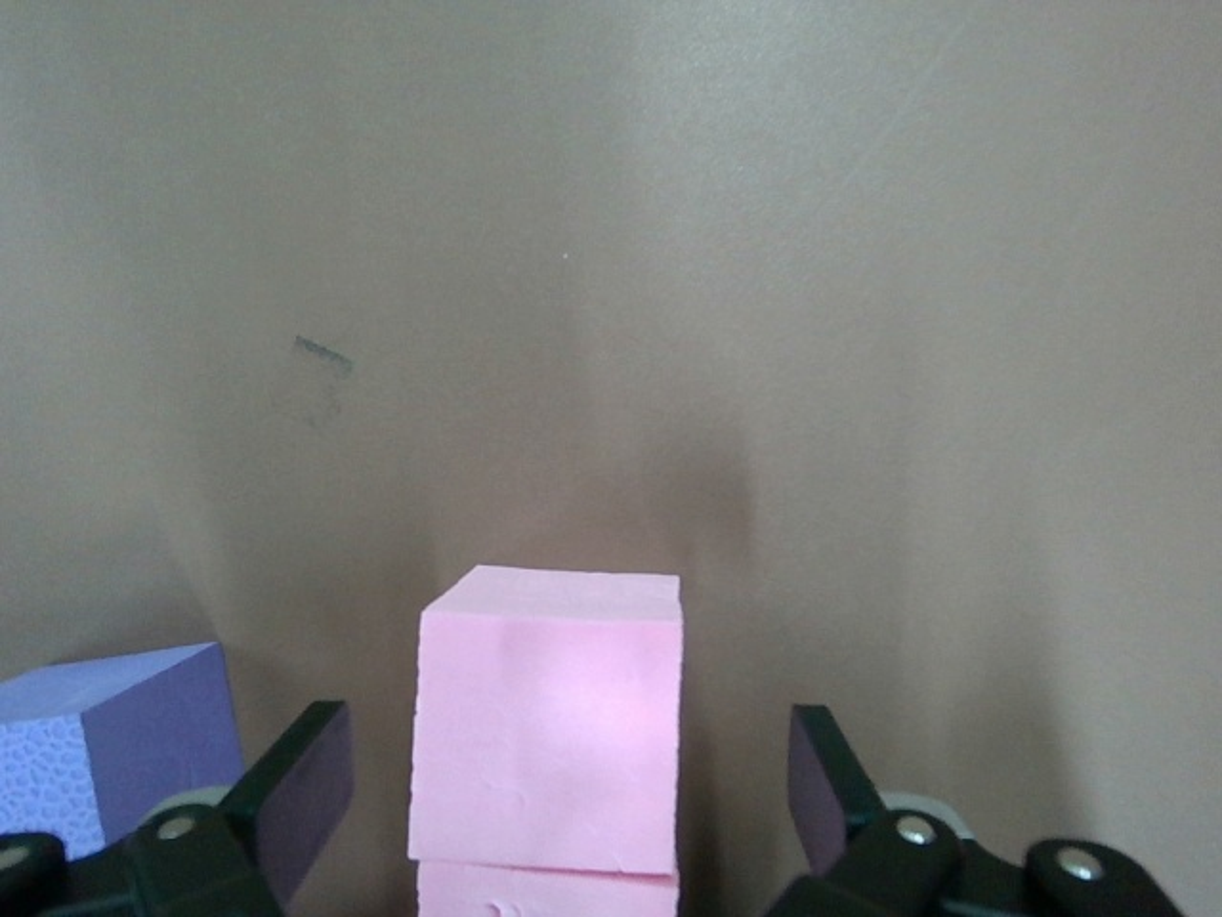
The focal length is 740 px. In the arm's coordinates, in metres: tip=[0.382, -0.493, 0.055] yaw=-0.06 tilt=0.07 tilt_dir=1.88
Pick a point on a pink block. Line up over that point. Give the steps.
Pink block: at (548, 738)
Going straight down, the gripper lands at: (572, 738)
Offset right in the image ≈ -0.006 m
Offset up in the image ≈ 0.001 m
Image right, in the arm's axes = (cos(yaw), sin(yaw)) = (cos(-0.06), sin(-0.06)) = (0.998, -0.060)
Image up, in the arm's axes = (-sin(yaw), cos(yaw)) = (0.060, 0.998)
Move = offset right * image right + offset up * image up = -0.006 * (0.998, -0.060) + 0.001 * (0.060, 0.998) = (-0.006, 0.001) m
Goal = tip + move = (0.382, -0.493) + (-0.006, 0.001) = (0.376, -0.492) m
Distance to move = sqrt((-0.006)^2 + 0.001^2) = 0.006 m
Lined up before moving (within 0.02 m)? 0.006 < 0.02, so yes
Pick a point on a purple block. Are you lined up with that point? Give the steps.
Purple block: at (113, 746)
Going straight down, the gripper lands at: (572, 738)
Offset right in the image ≈ -0.116 m
Offset up in the image ≈ -0.005 m
Image right, in the arm's axes = (cos(yaw), sin(yaw)) = (cos(-0.06), sin(-0.06)) = (0.998, -0.060)
Image up, in the arm's axes = (-sin(yaw), cos(yaw)) = (0.060, 0.998)
Move = offset right * image right + offset up * image up = -0.116 * (0.998, -0.060) + (-0.005) * (0.060, 0.998) = (-0.116, 0.002) m
Goal = tip + move = (0.382, -0.493) + (-0.116, 0.002) = (0.266, -0.491) m
Distance to move = sqrt((-0.116)^2 + 0.002^2) = 0.116 m
Lined up (within 0.02 m)? 0.116 >= 0.02, so no
